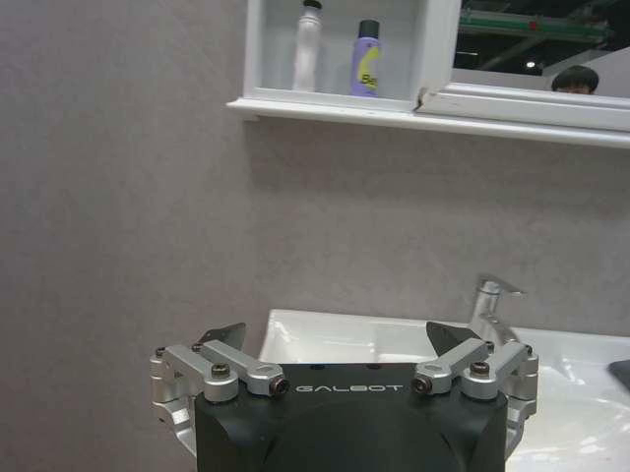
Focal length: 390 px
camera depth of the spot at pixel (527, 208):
0.739 metres
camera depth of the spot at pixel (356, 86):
0.619 metres
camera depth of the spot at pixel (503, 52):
0.616 metres
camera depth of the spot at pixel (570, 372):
0.737 metres
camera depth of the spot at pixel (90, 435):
0.843 metres
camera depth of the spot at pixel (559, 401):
0.675 metres
